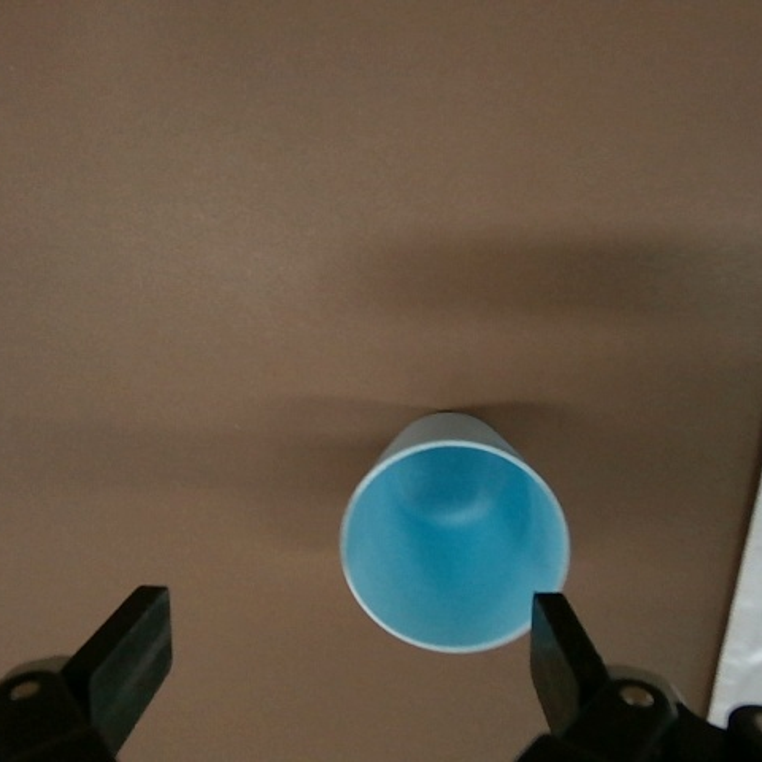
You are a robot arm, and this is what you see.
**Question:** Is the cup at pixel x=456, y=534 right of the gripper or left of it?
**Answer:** right

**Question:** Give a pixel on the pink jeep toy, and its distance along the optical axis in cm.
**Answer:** Not in this picture

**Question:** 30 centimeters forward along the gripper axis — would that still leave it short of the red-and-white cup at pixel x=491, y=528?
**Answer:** Not in this picture

